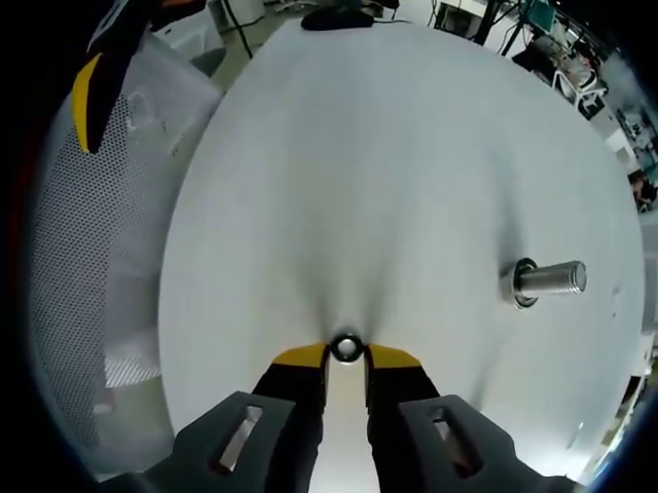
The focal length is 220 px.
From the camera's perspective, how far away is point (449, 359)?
120mm

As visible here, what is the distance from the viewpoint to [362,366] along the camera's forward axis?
4.80 inches

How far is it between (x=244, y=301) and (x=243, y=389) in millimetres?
65

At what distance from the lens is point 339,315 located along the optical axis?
0.422ft

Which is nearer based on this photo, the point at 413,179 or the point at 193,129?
the point at 413,179

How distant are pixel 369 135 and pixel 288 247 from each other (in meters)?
0.11

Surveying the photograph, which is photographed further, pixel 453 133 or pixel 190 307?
pixel 453 133

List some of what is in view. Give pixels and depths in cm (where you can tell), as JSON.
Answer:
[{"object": "large bolt", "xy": [544, 280]}, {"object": "washer", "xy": [346, 346], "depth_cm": 12.4}]

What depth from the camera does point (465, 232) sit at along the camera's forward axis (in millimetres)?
136

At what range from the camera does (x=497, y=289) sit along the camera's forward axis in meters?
0.13

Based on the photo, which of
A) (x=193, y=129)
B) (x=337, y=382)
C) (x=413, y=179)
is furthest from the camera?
(x=193, y=129)

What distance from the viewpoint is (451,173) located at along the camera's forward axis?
14.5cm

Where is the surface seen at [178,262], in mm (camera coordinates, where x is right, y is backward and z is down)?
(-126, -139, 9)

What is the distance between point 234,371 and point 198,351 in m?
0.03

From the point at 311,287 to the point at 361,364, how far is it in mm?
58

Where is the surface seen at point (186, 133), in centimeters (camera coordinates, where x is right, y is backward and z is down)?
(-15.7, -16.1, -12.3)

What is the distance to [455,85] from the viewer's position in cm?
16.9

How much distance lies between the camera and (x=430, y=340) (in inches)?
4.86
